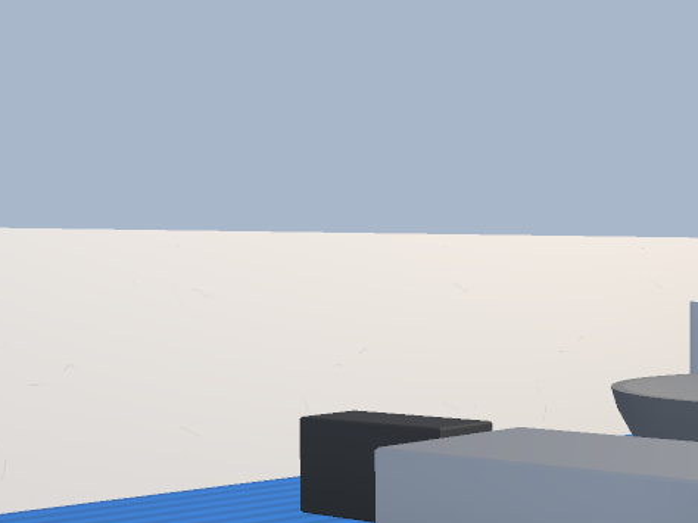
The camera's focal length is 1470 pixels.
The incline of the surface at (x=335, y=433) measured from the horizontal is 90°.
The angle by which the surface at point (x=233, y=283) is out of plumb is 0°.
